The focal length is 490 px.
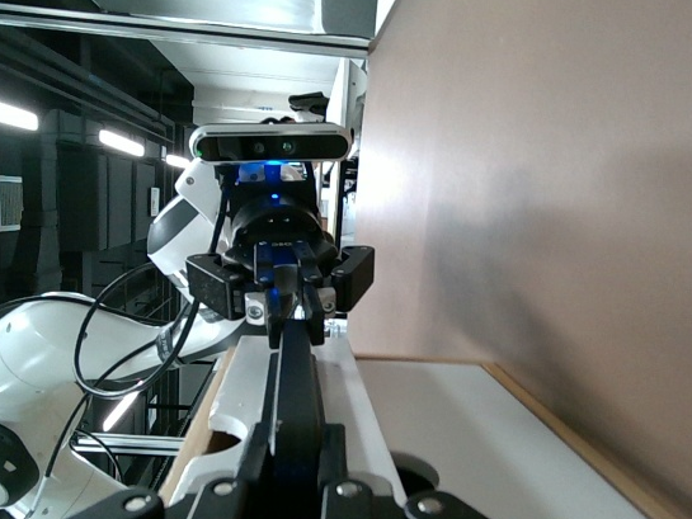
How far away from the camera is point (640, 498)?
0.195m

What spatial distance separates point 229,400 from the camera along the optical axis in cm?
20.7

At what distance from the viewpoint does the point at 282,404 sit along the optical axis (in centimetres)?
15.1

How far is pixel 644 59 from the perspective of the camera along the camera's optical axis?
0.764 feet

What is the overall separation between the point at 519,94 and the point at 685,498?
281 mm

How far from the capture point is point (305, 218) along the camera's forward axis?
12.36 inches

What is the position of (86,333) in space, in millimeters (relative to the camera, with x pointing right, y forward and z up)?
(-294, 545, -84)

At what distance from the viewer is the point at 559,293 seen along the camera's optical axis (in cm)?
29.2

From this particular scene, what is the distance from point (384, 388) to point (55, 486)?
55.9 centimetres

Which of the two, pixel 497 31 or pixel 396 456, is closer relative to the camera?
pixel 396 456

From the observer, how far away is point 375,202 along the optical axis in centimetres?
102.6

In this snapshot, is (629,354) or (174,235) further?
(174,235)

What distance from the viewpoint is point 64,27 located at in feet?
4.033

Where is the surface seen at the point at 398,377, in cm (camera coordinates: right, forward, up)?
(3.3, 31.1, -7.5)

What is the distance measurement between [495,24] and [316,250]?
0.277 m

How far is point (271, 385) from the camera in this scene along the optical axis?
0.655ft

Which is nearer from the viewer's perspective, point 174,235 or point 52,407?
point 174,235

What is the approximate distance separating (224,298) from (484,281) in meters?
0.223

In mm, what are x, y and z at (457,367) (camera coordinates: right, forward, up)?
(77, 341, -75)

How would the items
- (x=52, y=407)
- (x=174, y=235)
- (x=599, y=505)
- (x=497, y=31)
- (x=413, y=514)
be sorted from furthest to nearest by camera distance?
1. (x=52, y=407)
2. (x=174, y=235)
3. (x=497, y=31)
4. (x=599, y=505)
5. (x=413, y=514)

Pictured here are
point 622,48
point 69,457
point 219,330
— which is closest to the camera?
point 622,48

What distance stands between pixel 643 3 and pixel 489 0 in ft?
0.808

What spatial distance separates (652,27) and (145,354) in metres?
0.537
